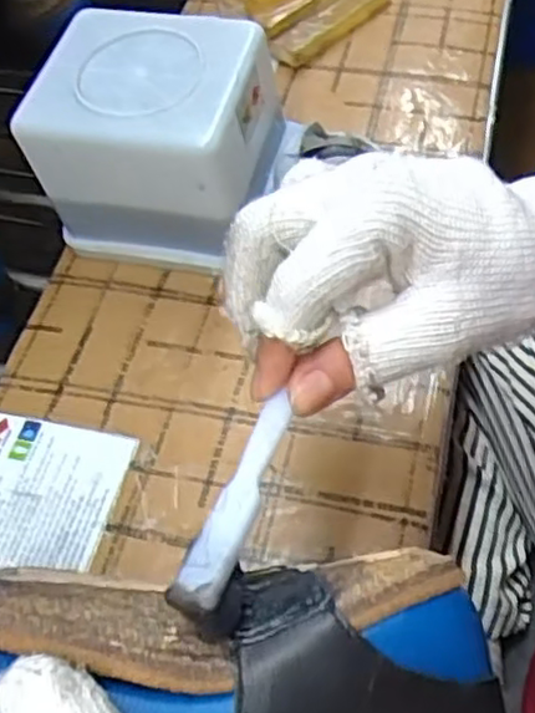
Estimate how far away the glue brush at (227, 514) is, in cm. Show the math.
Edges: (278, 392), (210, 634)
Actual span across the line of sight ≈ 7.5 cm
Apparent span = √((278 - 210)² + (634 - 392)²) = 251 px
Focal length ≈ 800 px
Distance = focal length × actual span / apparent span = 800 × 7.5 / 251 = 23.9 cm
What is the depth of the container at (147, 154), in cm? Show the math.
Edges: (10, 127), (285, 127)
Actual span across the line of sight ≈ 15.0 cm
Apparent span = 285 - 10 = 275 px
Distance = focal length × actual span / apparent span = 800 × 15.0 / 275 = 43.6 cm
